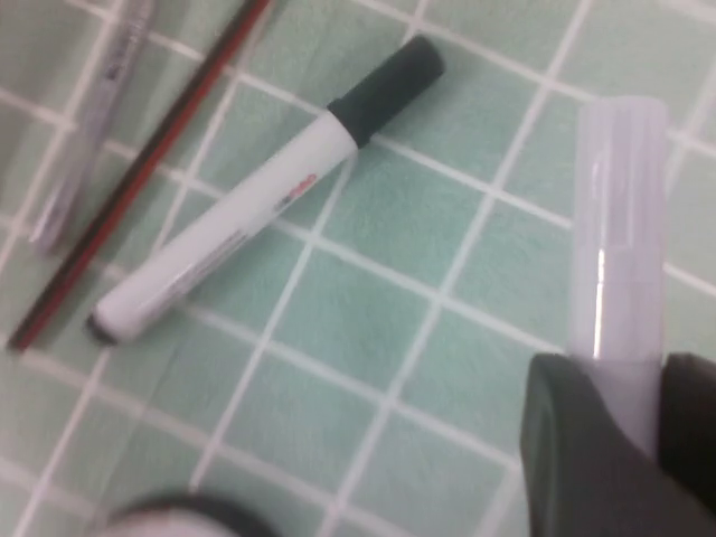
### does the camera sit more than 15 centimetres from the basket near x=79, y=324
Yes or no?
not visible

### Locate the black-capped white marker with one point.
x=264, y=195

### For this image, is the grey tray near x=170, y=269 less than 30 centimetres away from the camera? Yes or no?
grey tray not visible

